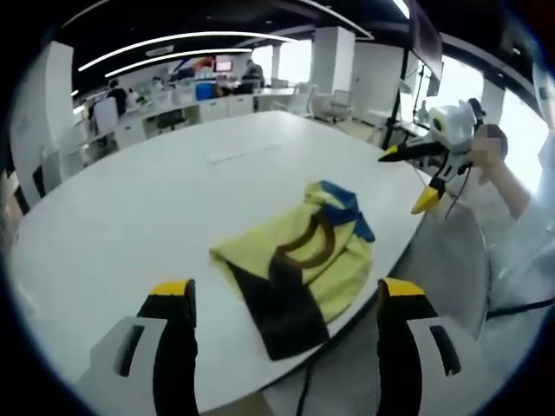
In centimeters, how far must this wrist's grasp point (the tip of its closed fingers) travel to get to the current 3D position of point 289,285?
14.5

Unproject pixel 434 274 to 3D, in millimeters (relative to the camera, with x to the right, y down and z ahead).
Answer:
(323, 151, 278)

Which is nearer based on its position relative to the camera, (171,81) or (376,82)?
(376,82)

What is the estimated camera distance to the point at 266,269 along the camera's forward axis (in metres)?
0.271

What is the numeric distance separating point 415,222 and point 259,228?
0.401 m

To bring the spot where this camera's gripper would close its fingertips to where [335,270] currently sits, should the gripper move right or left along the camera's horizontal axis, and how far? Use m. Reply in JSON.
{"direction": "right", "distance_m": 0.088}

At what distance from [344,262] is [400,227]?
0.197 m

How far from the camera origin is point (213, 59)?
5.184 meters

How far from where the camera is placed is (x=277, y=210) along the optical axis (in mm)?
408

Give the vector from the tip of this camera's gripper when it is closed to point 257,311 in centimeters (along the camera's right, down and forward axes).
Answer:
(-3.6, 9.8, 9.9)

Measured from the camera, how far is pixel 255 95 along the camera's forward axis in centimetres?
232.8

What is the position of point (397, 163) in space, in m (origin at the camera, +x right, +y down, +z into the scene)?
(0.496, -0.181, 0.691)

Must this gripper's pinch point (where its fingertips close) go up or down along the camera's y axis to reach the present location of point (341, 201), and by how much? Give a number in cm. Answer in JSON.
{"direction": "up", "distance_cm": 5.7}

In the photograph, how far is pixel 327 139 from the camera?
32.31 inches

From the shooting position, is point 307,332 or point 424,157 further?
point 424,157

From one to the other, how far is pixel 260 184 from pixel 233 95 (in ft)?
7.565

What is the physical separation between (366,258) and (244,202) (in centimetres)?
29.0

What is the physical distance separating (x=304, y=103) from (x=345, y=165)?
2.207 metres

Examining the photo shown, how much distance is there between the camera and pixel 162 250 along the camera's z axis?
295 mm

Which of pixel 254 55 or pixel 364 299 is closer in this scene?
pixel 364 299

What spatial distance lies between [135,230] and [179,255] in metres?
0.154

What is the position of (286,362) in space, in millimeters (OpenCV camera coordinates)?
(2, 207, 175)

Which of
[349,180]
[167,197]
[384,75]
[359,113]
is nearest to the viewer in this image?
[167,197]

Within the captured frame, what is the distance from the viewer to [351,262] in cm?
30.2

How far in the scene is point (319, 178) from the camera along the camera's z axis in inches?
20.75

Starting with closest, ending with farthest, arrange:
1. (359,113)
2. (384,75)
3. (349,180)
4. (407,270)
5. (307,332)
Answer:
1. (307,332)
2. (407,270)
3. (349,180)
4. (384,75)
5. (359,113)

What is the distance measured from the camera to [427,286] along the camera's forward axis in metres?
0.259
